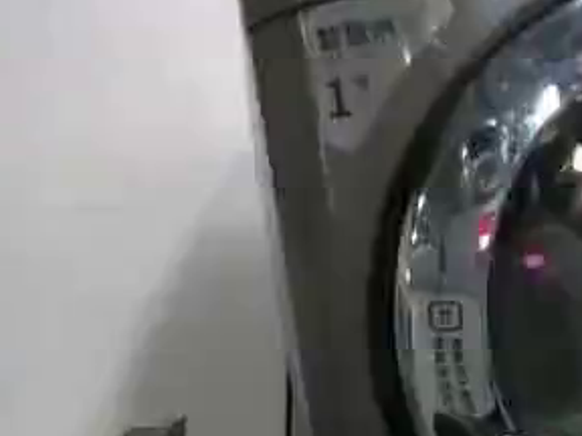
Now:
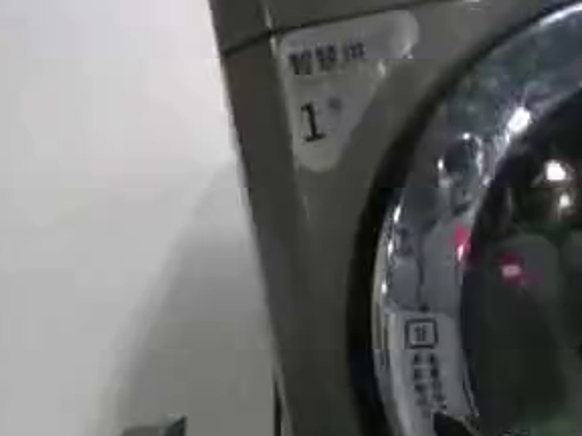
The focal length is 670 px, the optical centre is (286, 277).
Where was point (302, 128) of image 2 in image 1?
[328, 104]
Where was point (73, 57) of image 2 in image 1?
[93, 38]
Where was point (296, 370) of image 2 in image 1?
[313, 352]
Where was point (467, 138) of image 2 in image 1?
[497, 118]
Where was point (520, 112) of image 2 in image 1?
[551, 93]
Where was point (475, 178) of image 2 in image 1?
[502, 163]
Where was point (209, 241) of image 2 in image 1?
[225, 224]
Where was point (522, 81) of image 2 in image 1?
[555, 62]
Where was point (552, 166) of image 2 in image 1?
[580, 152]
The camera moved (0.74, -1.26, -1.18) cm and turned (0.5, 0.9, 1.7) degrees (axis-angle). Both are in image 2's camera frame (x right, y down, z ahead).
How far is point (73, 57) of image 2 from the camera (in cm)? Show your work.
Same point in image 1: (93, 38)
Lens distortion: small
Without the rotation = (93, 38) rotated by (-0.5, -0.9, -1.7) degrees = (75, 49)
Parallax in y = 49 − 57 = -8 px, too small to triangulate
Estimated depth ≈ 136.4 cm
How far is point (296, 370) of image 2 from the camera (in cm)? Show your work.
Same point in image 1: (313, 352)
Lens distortion: small
Without the rotation = (313, 352) rotated by (-0.5, -0.9, -1.7) degrees = (305, 357)
Parallax in y = 357 − 370 = -13 px
Pixels from centre = 357 − 277 = 80 px
Depth = (focal length × move down − pixels from centre × move ahead) / parallax = (670 × (-1.26) − 80 × (-1.18)) / (-13) = (-844.2 − (-94.4)) / (-13) = -749.8 / (-13) = 57.7 cm
